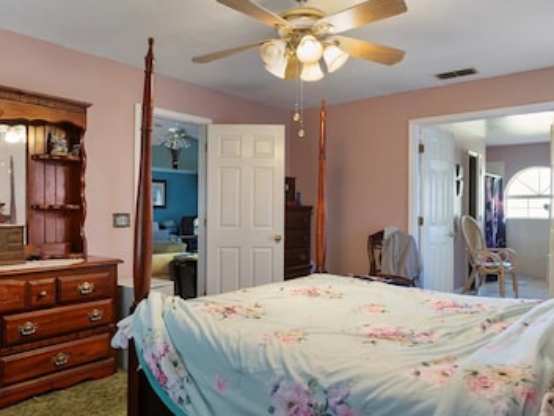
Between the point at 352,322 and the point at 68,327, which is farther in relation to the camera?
the point at 68,327

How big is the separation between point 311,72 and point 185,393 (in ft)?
6.03

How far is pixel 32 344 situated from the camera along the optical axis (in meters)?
2.79

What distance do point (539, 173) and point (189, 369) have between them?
8305mm

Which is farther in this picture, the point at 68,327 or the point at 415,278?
the point at 415,278

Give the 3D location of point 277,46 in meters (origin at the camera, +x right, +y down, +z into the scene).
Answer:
(0.00, -0.88, 2.52)

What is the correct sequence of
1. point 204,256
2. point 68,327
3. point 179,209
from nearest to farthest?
point 68,327 → point 204,256 → point 179,209

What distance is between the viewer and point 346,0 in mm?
2711

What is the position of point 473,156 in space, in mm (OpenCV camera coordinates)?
(2863, -752, 6770)

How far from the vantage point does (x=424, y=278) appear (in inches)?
192

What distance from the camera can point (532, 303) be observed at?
88.1 inches

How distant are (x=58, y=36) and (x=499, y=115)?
376 cm

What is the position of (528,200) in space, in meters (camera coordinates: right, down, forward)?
(4.53, -0.13, 8.37)

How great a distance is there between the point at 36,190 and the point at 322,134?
221cm

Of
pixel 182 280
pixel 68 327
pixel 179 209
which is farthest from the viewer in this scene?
pixel 179 209

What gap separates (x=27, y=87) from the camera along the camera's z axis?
328 cm

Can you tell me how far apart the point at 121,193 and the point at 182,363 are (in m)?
2.37

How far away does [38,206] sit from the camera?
3.25 metres

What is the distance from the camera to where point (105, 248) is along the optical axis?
374 centimetres

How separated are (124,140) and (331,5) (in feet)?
6.73

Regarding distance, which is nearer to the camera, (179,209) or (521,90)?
(521,90)

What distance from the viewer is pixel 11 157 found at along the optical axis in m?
3.17

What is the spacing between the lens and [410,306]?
2.27 metres
